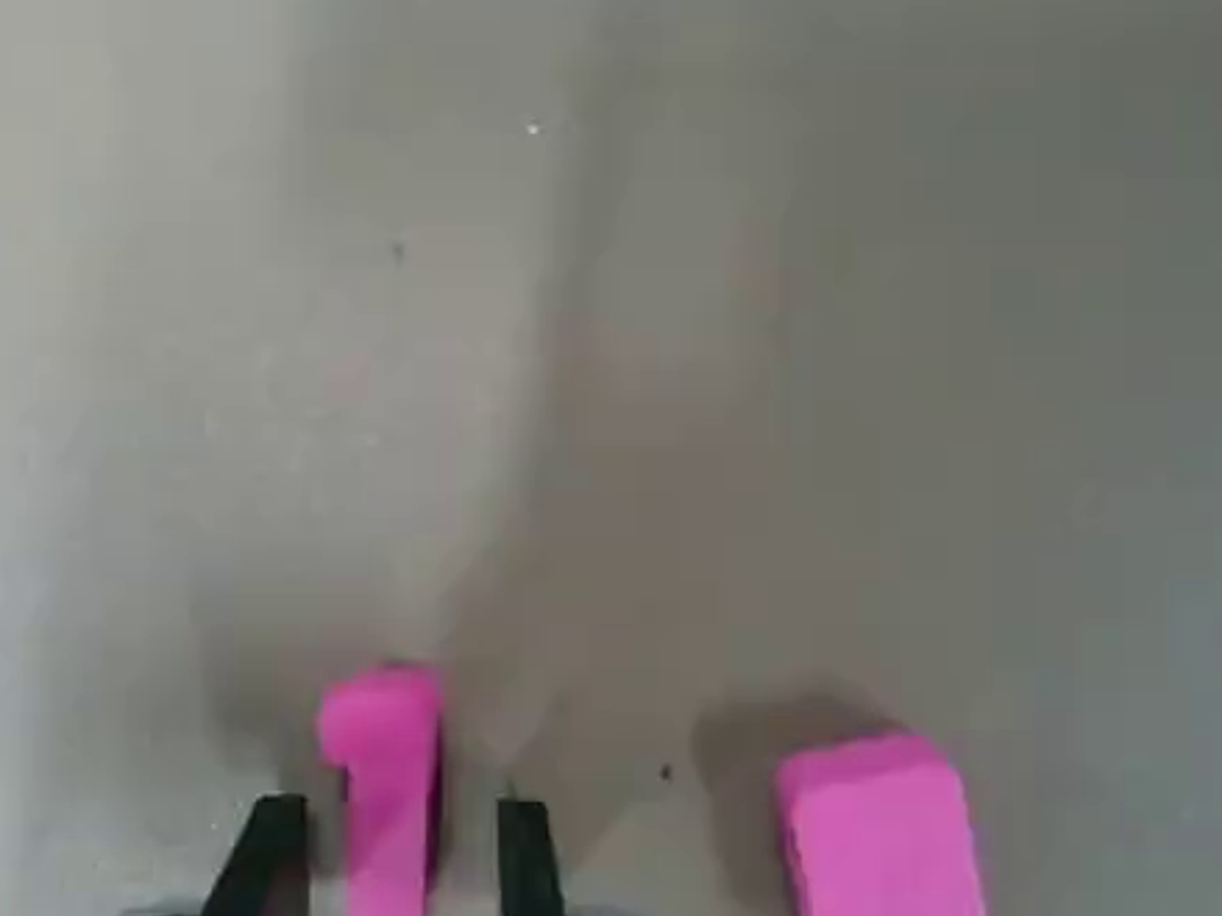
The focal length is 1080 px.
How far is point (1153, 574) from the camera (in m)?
0.149
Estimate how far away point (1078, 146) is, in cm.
14.1
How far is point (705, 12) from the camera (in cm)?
14.1
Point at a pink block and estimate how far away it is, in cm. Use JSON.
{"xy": [881, 850], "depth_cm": 14.5}
